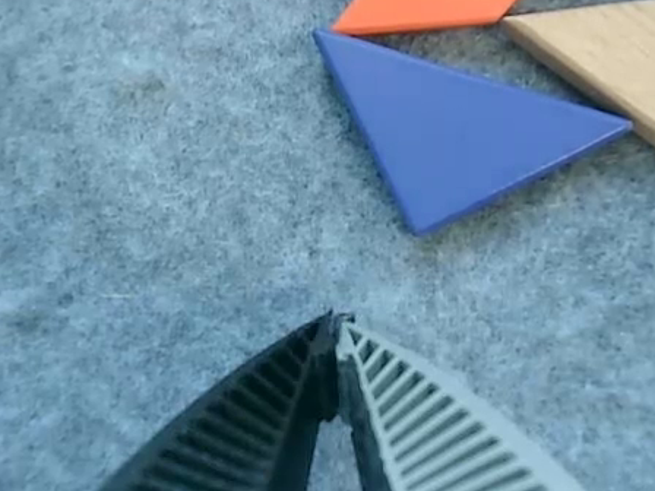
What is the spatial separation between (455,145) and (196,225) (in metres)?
0.057

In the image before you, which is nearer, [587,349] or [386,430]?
[386,430]

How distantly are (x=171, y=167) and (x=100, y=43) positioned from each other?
3.3 cm

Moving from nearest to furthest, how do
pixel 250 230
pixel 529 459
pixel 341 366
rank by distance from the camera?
pixel 529 459, pixel 341 366, pixel 250 230

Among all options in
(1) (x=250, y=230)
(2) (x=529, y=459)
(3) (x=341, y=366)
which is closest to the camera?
(2) (x=529, y=459)

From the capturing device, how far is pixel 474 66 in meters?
0.134

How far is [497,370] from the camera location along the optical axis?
129 millimetres

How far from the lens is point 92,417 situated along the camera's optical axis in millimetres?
143

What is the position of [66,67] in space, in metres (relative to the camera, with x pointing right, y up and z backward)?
(-0.057, 0.039, -0.150)

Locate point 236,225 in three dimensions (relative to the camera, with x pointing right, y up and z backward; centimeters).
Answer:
(-1.9, 0.4, -14.1)

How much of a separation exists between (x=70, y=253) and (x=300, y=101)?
0.059 metres

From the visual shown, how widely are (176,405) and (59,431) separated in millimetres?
26

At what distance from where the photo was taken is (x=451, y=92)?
0.410ft

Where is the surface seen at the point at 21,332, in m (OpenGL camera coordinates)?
(-0.065, -0.019, -0.148)

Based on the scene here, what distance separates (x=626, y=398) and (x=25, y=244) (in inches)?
5.06

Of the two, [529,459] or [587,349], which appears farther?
[587,349]

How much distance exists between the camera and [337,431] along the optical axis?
13.3cm

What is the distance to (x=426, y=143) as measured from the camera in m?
0.125

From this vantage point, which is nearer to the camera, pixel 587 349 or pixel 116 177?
pixel 587 349

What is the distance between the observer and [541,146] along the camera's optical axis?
0.122m

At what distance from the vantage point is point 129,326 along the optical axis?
14.3cm

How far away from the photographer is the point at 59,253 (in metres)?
0.147

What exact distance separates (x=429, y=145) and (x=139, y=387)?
78 mm
